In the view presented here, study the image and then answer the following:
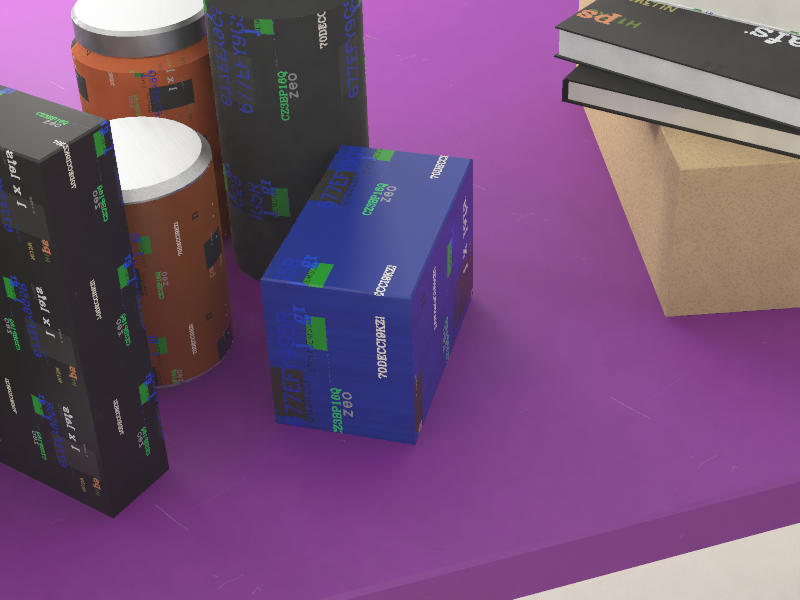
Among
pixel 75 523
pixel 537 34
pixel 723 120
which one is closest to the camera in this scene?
pixel 75 523

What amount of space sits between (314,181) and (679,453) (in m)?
0.221

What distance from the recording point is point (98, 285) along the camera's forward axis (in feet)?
1.758

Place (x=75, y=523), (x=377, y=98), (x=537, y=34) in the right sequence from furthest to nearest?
(x=537, y=34), (x=377, y=98), (x=75, y=523)

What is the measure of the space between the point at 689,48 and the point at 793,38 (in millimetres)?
53

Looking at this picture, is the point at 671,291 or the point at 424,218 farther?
the point at 671,291

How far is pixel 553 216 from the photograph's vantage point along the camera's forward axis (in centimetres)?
77.3

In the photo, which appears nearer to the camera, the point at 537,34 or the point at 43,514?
the point at 43,514

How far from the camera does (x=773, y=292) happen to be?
69.0cm

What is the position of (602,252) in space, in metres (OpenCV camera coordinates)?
(0.108, -0.025, 0.743)

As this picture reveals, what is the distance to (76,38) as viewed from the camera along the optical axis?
69.7cm

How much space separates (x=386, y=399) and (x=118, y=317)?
126mm

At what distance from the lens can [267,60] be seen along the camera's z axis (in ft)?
2.132

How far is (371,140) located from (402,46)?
131 mm

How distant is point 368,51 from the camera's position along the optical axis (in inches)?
37.33

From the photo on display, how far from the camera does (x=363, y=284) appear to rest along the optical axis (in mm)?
584

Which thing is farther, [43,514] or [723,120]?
[723,120]

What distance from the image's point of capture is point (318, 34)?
2.122 feet

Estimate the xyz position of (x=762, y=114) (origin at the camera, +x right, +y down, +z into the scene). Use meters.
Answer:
(0.169, -0.087, 0.653)

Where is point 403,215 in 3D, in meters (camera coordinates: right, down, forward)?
(0.002, -0.038, 0.627)

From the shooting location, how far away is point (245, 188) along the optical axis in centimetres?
69.9

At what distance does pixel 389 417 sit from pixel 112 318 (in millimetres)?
135

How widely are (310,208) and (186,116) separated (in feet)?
0.358
